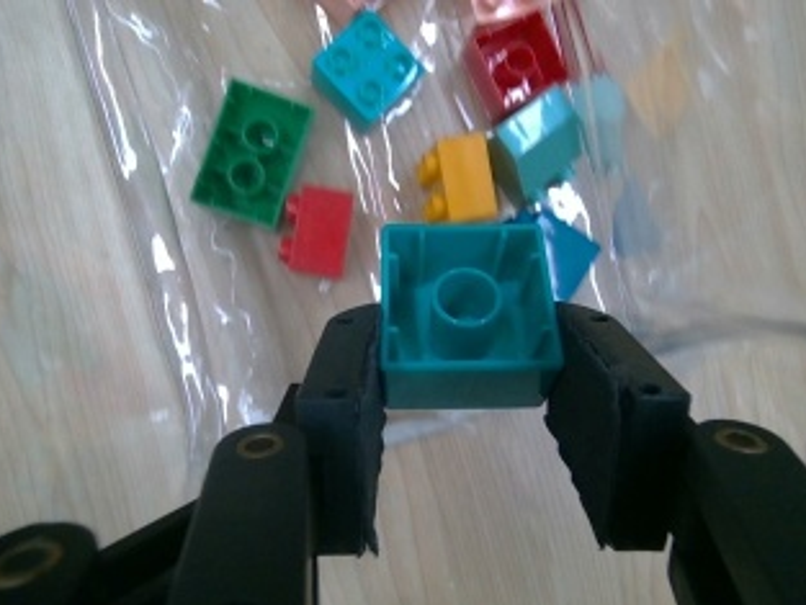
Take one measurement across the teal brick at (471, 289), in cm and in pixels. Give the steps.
Physical size ≈ 3.1 cm
Edges: (471, 225), (471, 408)
Apparent size = 408 − 225 = 183 px
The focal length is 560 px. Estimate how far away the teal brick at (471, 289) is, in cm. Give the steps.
Depth = focal length × physical size / apparent size = 560 × 3.1 / 183 = 9.5 cm
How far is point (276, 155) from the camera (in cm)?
20.9
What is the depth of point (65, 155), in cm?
21.5
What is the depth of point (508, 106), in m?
0.221
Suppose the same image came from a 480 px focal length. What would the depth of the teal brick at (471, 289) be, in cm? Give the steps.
Depth = focal length × physical size / apparent size = 480 × 3.1 / 183 = 8.1 cm
